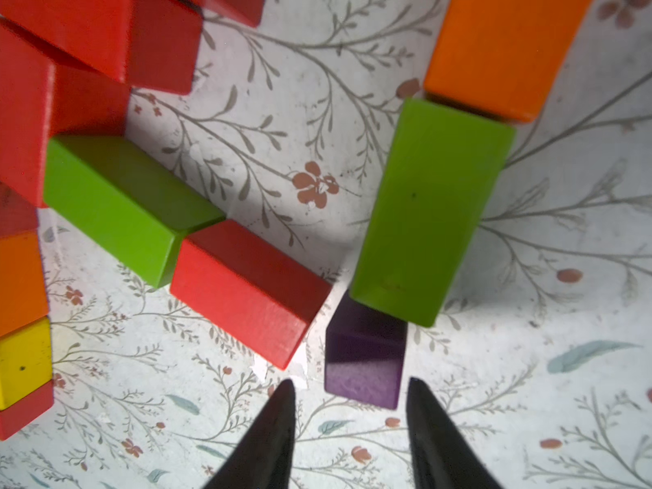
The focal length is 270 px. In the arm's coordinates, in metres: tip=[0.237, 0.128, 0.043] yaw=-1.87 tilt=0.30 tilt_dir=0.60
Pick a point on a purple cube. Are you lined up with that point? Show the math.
Purple cube: pixel (365, 335)
Going straight down, the gripper lands at: (361, 380)
Gap right in the picture ≈ 0.002 m
Gap up in the picture ≈ 0.018 m
Picture right, in the arm's axes = (cos(yaw), sin(yaw)) = (cos(-1.87), sin(-1.87)) = (-0.295, -0.956)
Picture up, in the arm's axes = (-sin(yaw), cos(yaw)) = (0.956, -0.295)
Move = gap right × picture right + gap up × picture up = 0.002 × (-0.295, -0.956) + 0.018 × (0.956, -0.295) = (0.017, -0.007) m
Target = tip + move = (0.237, 0.128) + (0.017, -0.007) = (0.254, 0.121) m
Distance to move = √(0.017² + (-0.007)²) = 0.018 m
Lined up (within 0.02 m)? 0.018 < 0.02, so yes
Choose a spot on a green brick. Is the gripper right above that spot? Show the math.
Green brick: pixel (450, 146)
Going straight down, the gripper lands at: (361, 380)
Gap right in the picture ≈ 0.024 m
Gap up in the picture ≈ 0.078 m
Picture right, in the arm's axes = (cos(yaw), sin(yaw)) = (cos(-1.87), sin(-1.87)) = (-0.295, -0.956)
Picture up, in the arm's axes = (-sin(yaw), cos(yaw)) = (0.956, -0.295)
Move = gap right × picture right + gap up × picture up = 0.024 × (-0.295, -0.956) + 0.078 × (0.956, -0.295) = (0.067, -0.046) m
Target = tip + move = (0.237, 0.128) + (0.067, -0.046) = (0.304, 0.082) m
Distance to move = √(0.067² + (-0.046)²) = 0.081 m
Lined up (within 0.02 m)? 0.081 ≥ 0.02, so no
